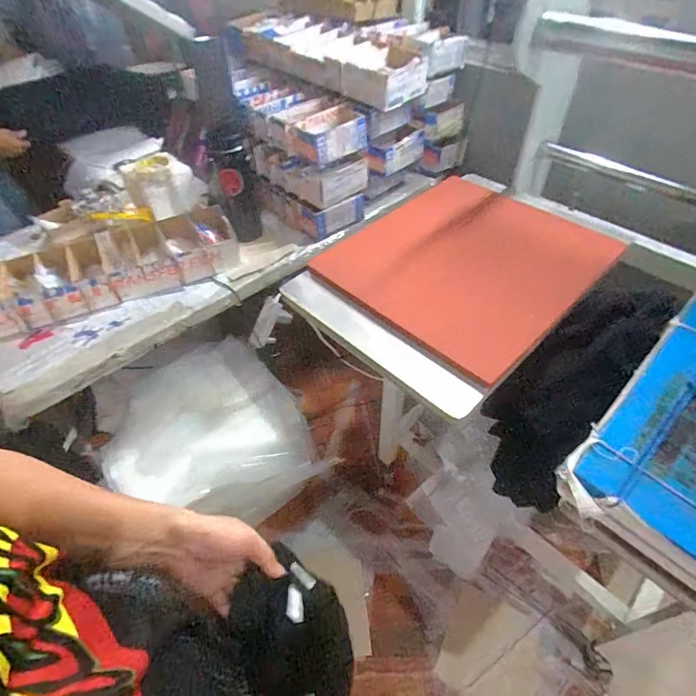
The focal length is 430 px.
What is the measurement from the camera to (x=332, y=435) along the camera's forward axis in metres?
1.689

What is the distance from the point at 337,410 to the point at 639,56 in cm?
137.8

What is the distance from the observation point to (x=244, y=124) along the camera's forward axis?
1.221 m

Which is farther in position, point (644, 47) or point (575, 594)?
point (575, 594)

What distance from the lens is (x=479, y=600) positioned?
127.3cm

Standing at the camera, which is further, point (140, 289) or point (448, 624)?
point (448, 624)

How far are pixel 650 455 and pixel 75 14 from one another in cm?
290.7

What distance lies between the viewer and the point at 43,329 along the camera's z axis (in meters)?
0.915

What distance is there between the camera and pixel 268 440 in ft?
4.245

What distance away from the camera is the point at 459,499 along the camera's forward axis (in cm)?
100.5

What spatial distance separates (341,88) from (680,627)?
1.780 metres

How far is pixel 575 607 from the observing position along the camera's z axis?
1207mm

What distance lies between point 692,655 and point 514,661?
1.542ft

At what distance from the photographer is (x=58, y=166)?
160.7cm

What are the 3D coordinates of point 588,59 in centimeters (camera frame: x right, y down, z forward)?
(47.9, -57.4, 85.2)

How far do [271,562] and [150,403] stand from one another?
1009mm

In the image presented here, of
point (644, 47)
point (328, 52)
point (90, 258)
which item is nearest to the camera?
point (644, 47)

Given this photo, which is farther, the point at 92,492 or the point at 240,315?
the point at 240,315

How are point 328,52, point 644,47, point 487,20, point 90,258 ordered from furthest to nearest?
point 487,20 > point 328,52 > point 90,258 > point 644,47

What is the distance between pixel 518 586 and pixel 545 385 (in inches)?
33.25

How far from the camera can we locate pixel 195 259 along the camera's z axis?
0.986m

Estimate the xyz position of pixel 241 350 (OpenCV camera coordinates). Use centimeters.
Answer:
(-33.6, 0.9, 135.1)

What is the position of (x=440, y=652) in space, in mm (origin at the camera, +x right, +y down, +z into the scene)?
(253, 834, 1175)
